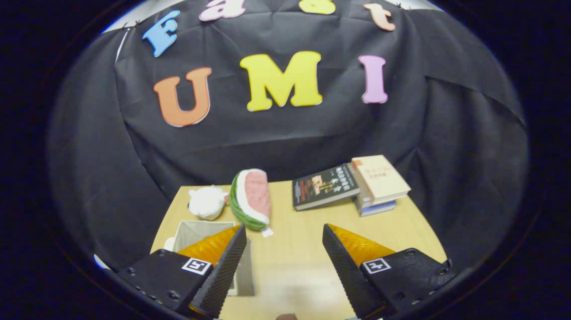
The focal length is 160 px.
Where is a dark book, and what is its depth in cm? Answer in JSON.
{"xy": [325, 186], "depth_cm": 63.0}
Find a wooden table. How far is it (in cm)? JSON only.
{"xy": [290, 263], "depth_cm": 39.9}
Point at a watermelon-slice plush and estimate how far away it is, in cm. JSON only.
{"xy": [253, 198], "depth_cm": 53.2}
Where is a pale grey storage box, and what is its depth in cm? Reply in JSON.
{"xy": [200, 231], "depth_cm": 39.8}
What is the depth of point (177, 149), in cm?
74.7
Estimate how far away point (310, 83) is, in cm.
68.3
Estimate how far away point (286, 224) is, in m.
0.559
